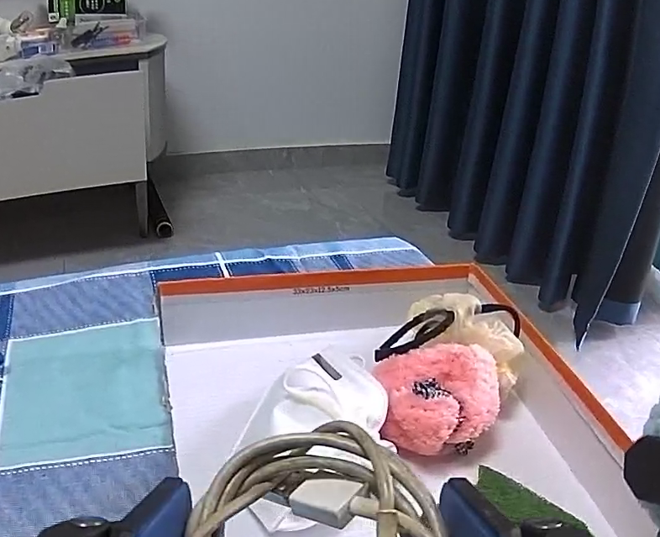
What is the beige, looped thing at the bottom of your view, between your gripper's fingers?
A coiled cable
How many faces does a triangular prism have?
A triangular prism has five faces.
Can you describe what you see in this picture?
A gripper is over a shallow white box with an orange rim that holds a few soft items and a coiled cable, set on a checked cloth in a room with a dark blue curtain and a white desk.
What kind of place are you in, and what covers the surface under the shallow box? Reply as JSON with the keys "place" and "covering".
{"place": "indoor room", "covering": "blue checked cloth"}
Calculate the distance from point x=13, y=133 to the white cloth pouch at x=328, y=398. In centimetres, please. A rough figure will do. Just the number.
100
